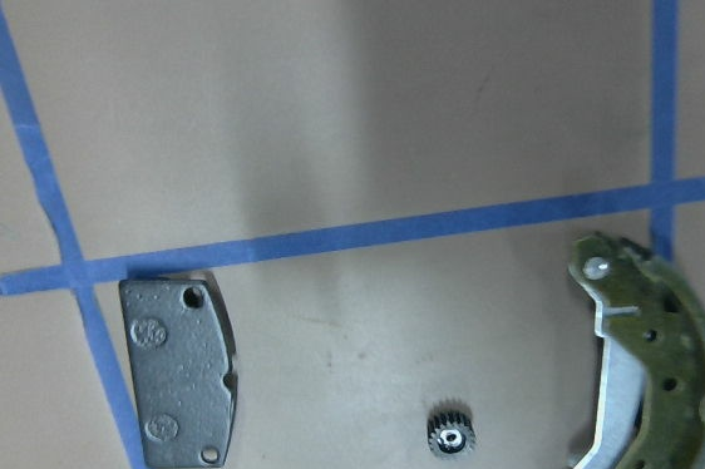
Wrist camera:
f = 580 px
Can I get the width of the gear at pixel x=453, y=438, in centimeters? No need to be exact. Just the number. 2
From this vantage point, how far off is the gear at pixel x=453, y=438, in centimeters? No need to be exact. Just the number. 27
